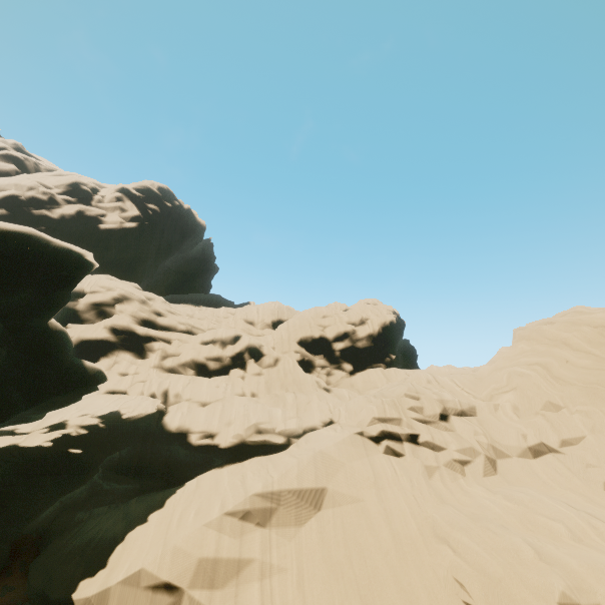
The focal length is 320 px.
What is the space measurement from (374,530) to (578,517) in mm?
8380

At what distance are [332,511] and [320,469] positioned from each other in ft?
6.38

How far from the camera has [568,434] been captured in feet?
54.2

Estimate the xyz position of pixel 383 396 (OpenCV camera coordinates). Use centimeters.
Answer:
(549, 640, 2166)

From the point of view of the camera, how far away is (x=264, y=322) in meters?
45.3

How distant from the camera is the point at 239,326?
4299cm

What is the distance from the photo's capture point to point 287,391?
27.0 meters

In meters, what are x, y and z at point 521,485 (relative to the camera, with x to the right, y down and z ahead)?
(11.07, 9.26, 15.99)

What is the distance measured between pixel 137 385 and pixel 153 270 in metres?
37.9

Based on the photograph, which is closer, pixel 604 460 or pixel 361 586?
pixel 361 586

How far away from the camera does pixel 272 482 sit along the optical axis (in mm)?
16387

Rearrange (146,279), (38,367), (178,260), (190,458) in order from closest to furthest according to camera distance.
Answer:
(38,367) → (190,458) → (146,279) → (178,260)

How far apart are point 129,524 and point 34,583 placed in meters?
4.37

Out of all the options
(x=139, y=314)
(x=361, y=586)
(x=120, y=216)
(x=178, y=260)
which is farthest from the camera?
(x=178, y=260)

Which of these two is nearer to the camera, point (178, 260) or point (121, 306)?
point (121, 306)

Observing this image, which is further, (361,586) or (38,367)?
(361,586)

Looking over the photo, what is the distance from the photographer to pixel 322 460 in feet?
56.1

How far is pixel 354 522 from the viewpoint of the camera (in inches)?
592

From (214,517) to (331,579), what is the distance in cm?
584

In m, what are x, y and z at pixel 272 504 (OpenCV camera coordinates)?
(-1.46, 10.02, 15.81)

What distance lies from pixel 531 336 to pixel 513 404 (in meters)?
8.33

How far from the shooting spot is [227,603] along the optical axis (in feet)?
42.7

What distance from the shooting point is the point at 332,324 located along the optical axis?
121 feet
